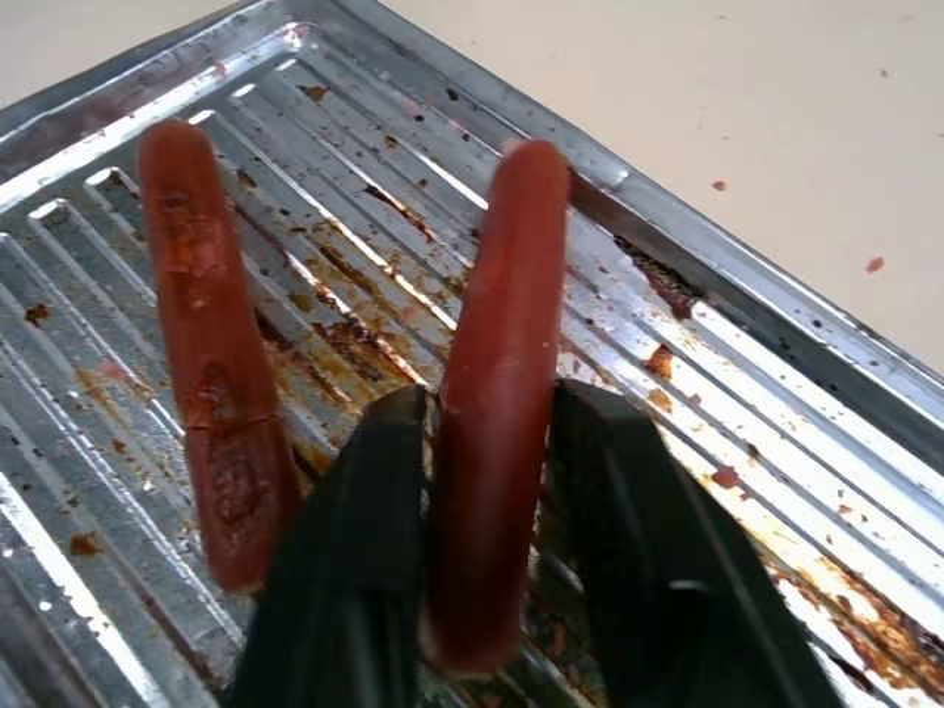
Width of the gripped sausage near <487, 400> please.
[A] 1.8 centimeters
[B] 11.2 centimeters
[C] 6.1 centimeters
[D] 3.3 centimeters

[A] 1.8 centimeters

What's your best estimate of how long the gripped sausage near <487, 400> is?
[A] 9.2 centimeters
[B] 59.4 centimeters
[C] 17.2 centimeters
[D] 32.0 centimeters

[A] 9.2 centimeters

